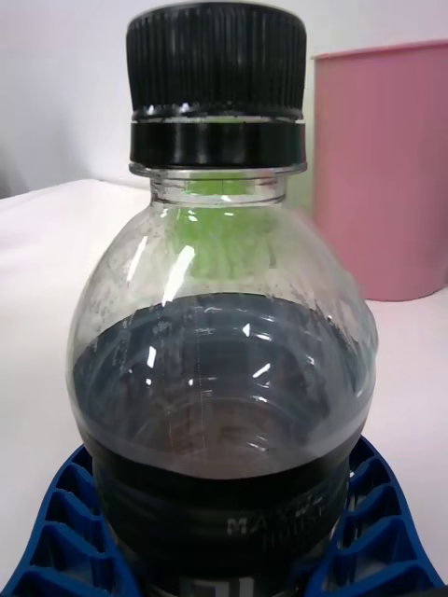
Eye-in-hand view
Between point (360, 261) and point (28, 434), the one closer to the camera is point (28, 434).
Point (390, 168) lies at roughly 31.1 cm from the camera.
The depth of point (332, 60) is 30.0 cm.
